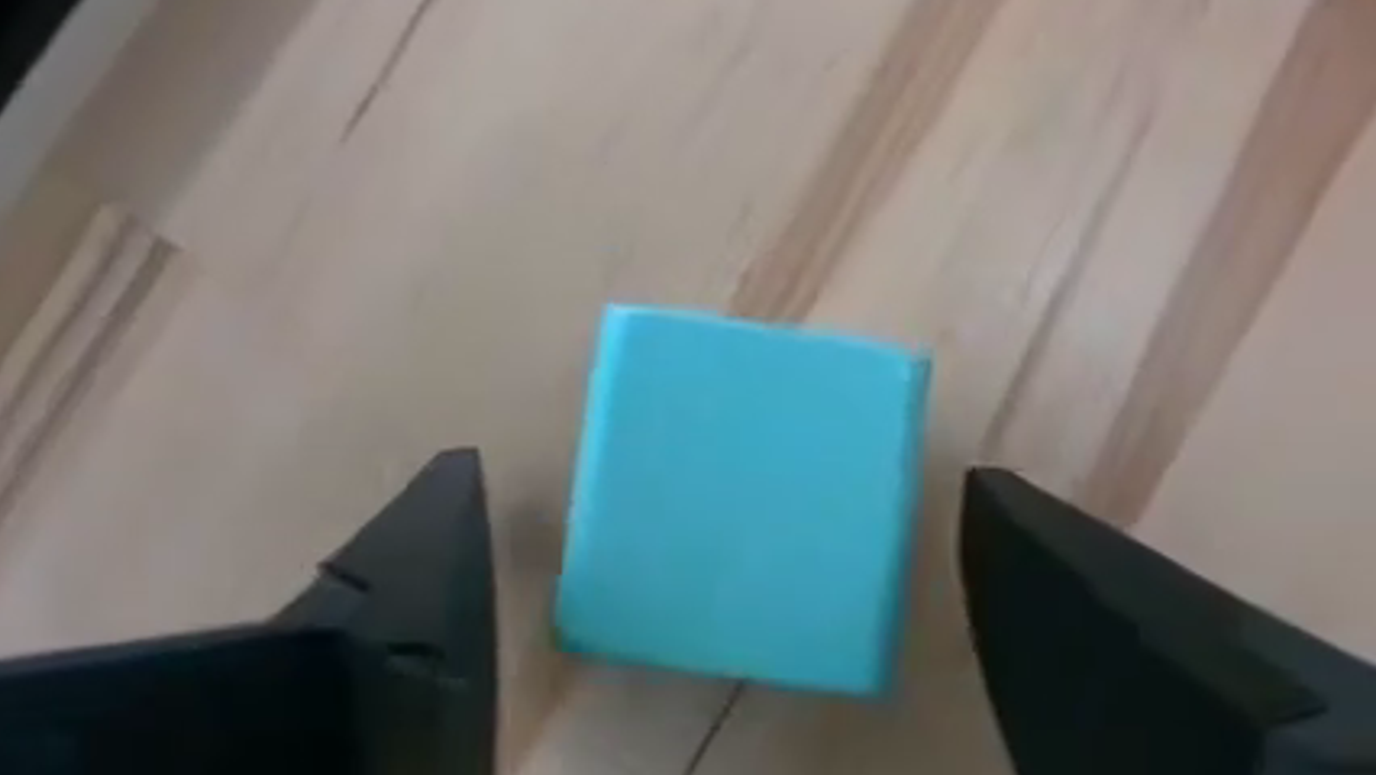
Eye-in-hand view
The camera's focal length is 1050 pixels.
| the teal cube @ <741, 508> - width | 2.9 cm |
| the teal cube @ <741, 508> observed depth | 8.8 cm |
